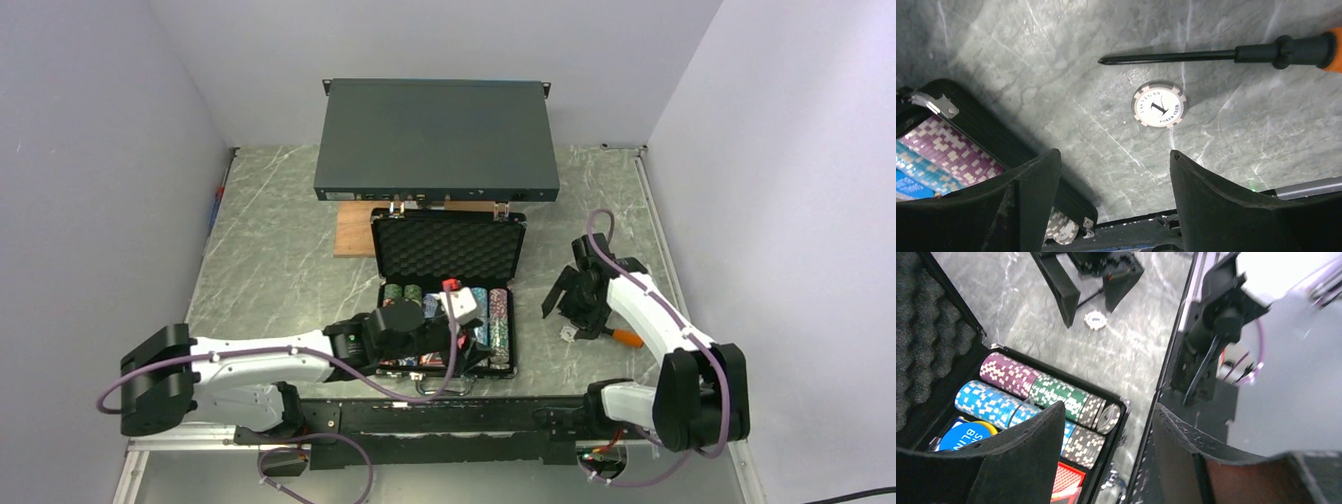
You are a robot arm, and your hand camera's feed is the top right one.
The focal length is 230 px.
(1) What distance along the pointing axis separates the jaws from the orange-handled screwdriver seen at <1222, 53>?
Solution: 0.03 m.
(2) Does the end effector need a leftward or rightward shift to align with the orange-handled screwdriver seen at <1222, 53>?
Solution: Right.
